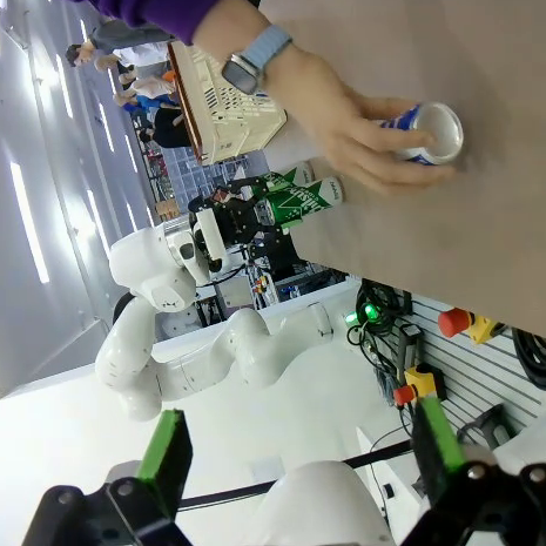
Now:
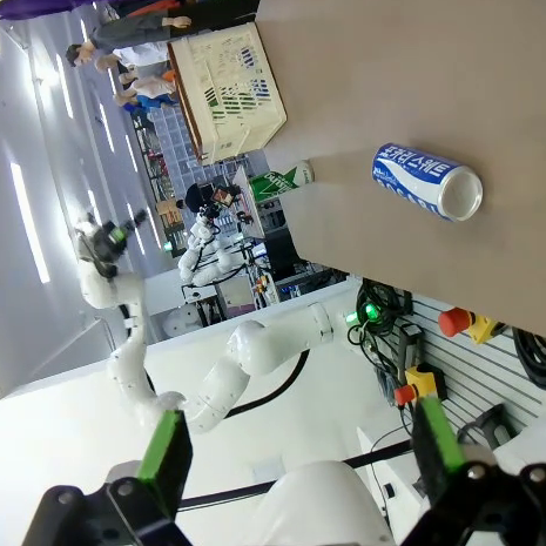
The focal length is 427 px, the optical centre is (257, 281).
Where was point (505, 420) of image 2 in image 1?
[504, 421]
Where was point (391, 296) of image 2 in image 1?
[391, 296]
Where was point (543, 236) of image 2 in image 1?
[542, 237]
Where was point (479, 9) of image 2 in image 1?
[480, 12]
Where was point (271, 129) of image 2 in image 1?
[271, 130]
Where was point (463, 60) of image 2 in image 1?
[463, 62]
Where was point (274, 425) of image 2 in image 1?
[273, 425]
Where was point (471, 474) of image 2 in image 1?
on the gripper
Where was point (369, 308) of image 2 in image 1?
[368, 308]
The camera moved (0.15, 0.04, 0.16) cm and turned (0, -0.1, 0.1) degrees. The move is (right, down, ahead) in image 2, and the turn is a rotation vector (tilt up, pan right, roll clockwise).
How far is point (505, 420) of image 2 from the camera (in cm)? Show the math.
In image 1: (504, 421)
Lens distortion: too large to triangulate
Estimated depth ≈ 57.6 cm
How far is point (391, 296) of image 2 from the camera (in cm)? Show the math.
In image 1: (391, 296)
Lens distortion: small
Without the rotation = (391, 296) rotated by (0, 0.1, -0.1) degrees = (392, 296)
Disparity in x = 392 − 391 = 1 px, too small to triangulate
Estimated depth ≈ 86.5 cm
